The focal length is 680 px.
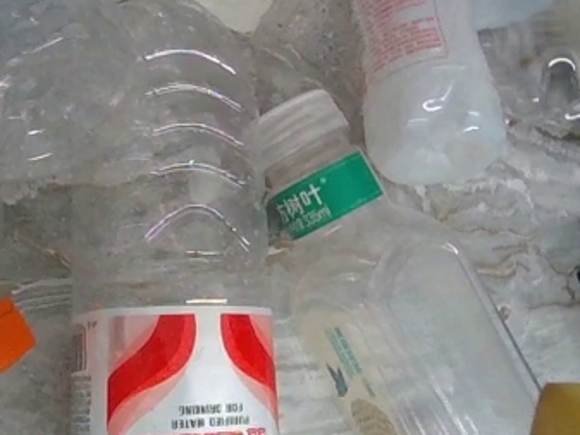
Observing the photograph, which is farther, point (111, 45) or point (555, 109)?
point (555, 109)

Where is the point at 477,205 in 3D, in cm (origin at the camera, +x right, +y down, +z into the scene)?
(9.0, -0.6, 33.7)

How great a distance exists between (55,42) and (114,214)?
6.0 centimetres

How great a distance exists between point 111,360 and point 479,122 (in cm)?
16.4

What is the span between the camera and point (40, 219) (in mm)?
242

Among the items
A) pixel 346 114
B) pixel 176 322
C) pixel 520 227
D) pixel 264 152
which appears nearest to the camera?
pixel 176 322

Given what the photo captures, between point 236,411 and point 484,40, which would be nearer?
point 236,411

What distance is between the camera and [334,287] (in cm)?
24.1

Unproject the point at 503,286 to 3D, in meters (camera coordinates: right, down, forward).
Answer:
(0.099, 0.032, 0.331)

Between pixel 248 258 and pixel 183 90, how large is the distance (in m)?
0.059

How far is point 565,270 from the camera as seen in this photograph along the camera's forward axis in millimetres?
351

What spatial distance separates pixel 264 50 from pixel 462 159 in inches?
3.95

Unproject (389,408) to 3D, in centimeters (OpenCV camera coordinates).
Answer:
(3.3, 6.5, 23.9)

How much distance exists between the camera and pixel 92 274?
20.3 cm

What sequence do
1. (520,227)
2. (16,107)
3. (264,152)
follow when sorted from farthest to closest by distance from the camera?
1. (520,227)
2. (264,152)
3. (16,107)

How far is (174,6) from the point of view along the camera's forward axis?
0.231 meters

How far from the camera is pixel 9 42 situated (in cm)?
16.0

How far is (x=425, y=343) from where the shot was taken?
0.239 metres

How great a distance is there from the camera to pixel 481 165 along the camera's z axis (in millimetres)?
290

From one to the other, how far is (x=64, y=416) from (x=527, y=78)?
26.0cm

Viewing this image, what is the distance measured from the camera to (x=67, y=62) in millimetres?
171

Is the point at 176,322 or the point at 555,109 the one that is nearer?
the point at 176,322
